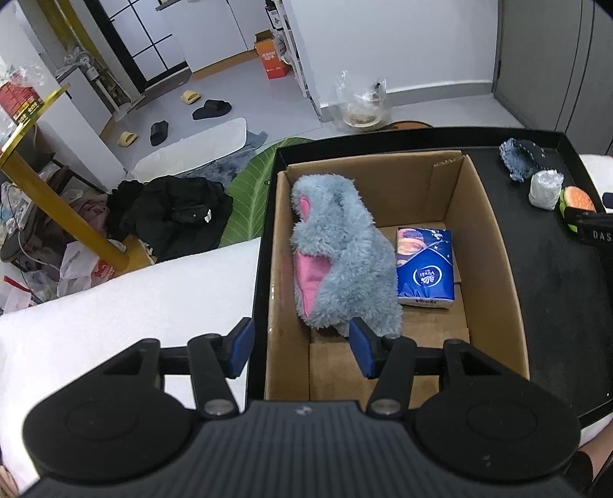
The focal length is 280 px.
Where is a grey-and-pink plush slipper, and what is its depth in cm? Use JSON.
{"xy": [345, 252], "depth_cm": 18.1}
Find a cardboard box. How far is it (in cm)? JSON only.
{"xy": [490, 238], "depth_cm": 16.5}
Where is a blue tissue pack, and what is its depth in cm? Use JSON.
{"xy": [425, 268], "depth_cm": 22.1}
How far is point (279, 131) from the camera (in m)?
1.185
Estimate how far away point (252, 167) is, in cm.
109.6
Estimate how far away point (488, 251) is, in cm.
16.9
